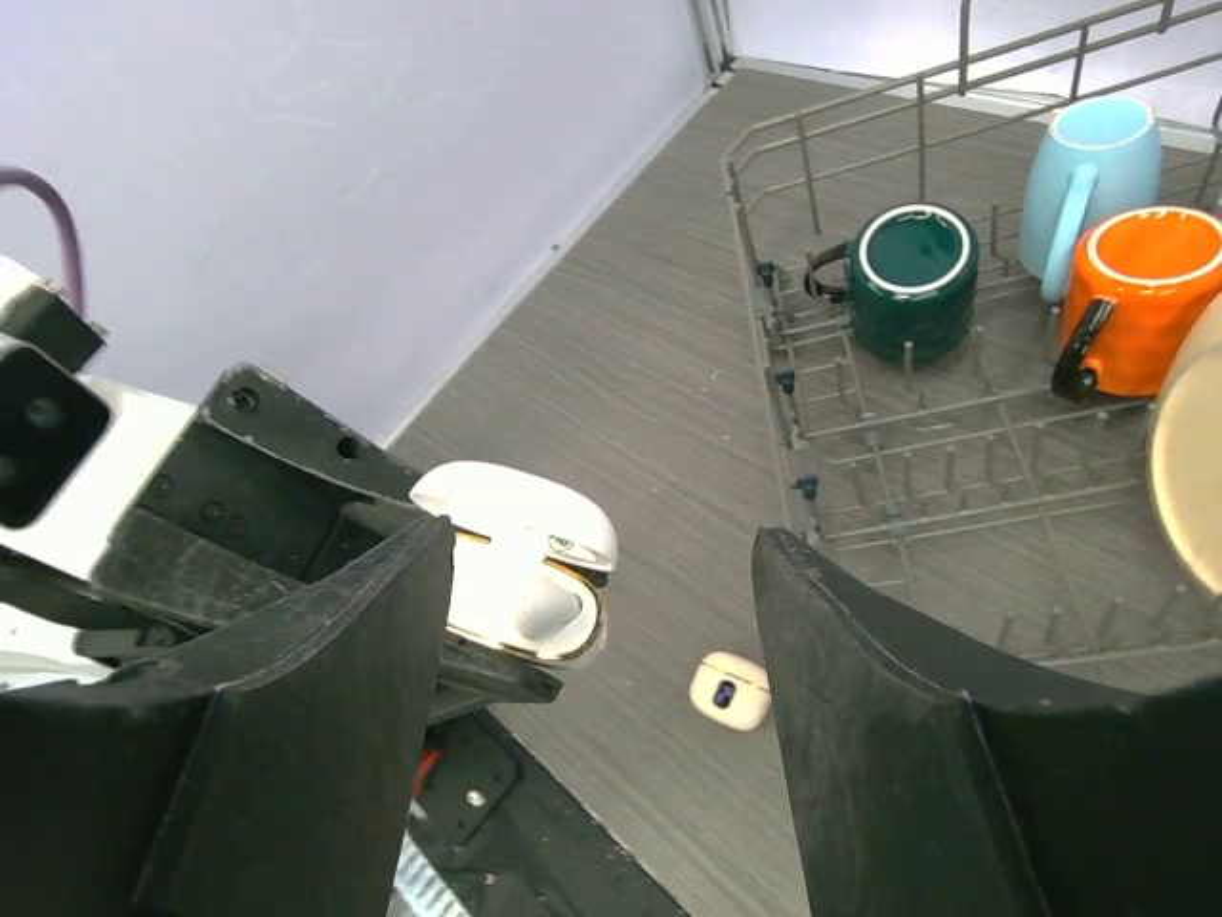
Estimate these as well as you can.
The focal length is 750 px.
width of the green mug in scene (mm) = 105
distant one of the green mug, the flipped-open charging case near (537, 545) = green mug
